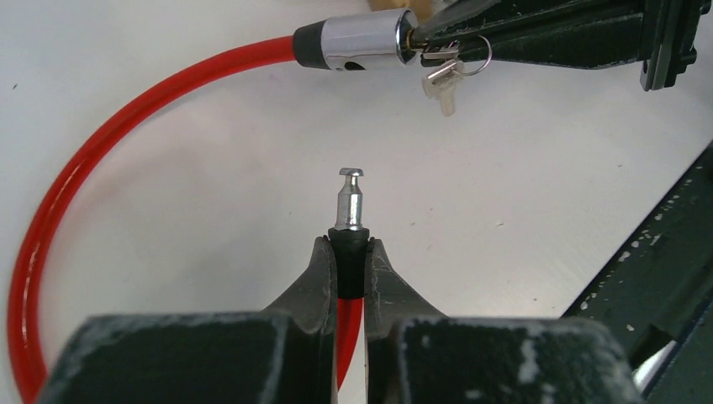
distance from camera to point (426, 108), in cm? 27.8 cm
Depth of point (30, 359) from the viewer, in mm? 188 mm
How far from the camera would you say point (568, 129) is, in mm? 290 mm
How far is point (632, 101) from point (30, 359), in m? 0.459 m
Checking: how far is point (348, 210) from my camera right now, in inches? 5.3 in
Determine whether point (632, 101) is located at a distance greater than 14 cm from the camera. yes
